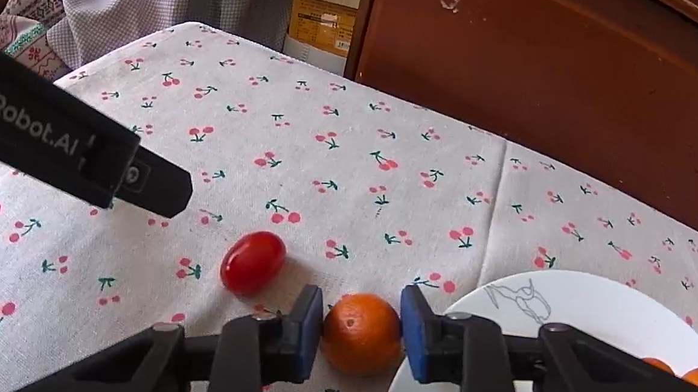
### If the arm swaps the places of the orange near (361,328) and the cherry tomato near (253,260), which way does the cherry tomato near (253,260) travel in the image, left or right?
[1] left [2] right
2

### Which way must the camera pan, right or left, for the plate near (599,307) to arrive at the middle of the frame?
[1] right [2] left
1

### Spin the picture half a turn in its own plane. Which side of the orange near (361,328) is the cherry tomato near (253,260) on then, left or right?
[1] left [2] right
2

